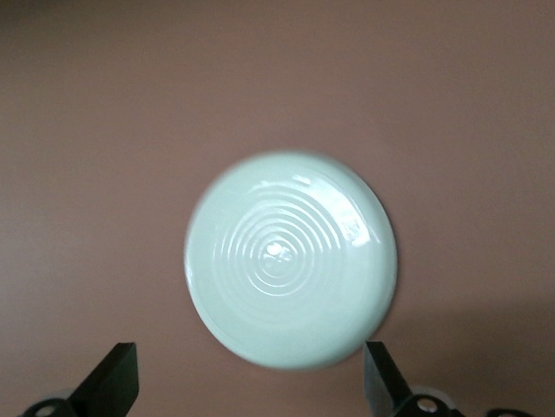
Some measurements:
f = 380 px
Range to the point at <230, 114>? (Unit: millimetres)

345 millimeters

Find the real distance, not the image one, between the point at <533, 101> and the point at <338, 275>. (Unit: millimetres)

191 millimeters

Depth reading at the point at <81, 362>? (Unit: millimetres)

374 millimeters

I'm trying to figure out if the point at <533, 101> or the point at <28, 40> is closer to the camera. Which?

the point at <533, 101>

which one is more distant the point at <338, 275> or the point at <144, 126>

the point at <144, 126>

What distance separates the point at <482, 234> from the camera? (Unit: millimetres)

279 millimeters

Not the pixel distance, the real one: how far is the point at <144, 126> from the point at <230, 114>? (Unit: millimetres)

91 millimeters

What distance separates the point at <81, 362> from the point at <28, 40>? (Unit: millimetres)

359 millimeters

